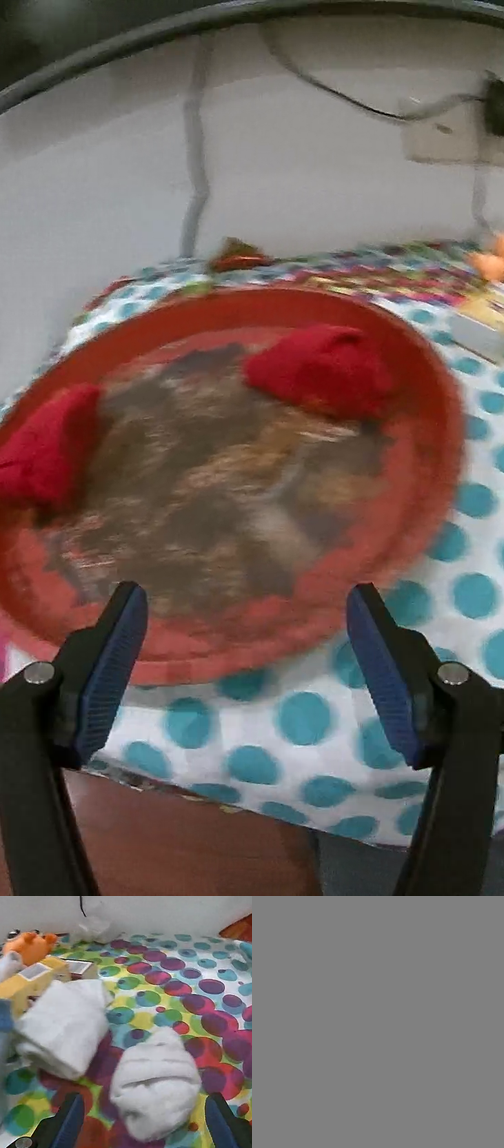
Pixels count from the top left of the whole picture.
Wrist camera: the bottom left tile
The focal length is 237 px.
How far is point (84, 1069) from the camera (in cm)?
13.9
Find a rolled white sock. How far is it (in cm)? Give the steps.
Location: (154, 1084)
Endpoints: (117, 1111), (194, 1061)
Apparent span = sqrt((194 - 117)^2 + (1111 - 1061)^2) = 92 px
Physical span ≈ 5.0 cm
Distance = focal length * physical span / apparent span = 237 * 5.0 / 92 = 12.9 cm
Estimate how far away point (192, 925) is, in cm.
32.6
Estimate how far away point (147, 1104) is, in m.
0.11
